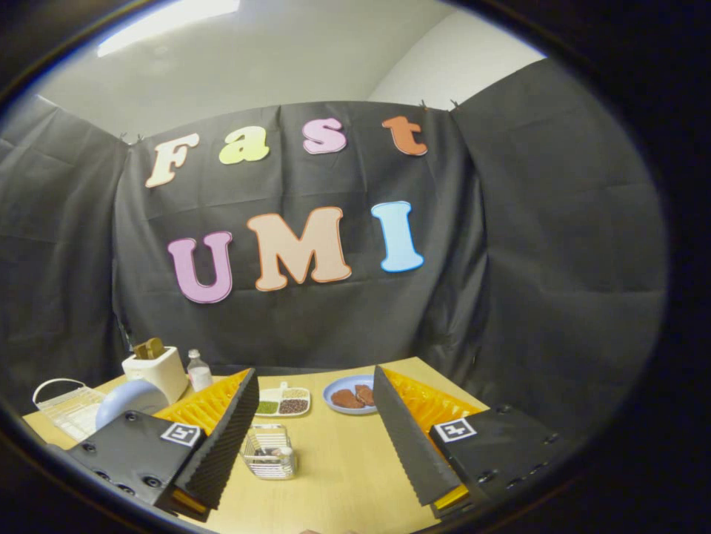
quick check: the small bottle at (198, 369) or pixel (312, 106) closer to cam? small bottle at (198, 369)
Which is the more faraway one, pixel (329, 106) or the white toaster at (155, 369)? pixel (329, 106)
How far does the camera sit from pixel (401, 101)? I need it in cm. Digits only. 115.4
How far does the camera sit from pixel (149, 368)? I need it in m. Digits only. 0.385
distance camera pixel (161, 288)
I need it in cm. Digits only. 77.3
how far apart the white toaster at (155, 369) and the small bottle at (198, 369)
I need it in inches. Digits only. 5.0
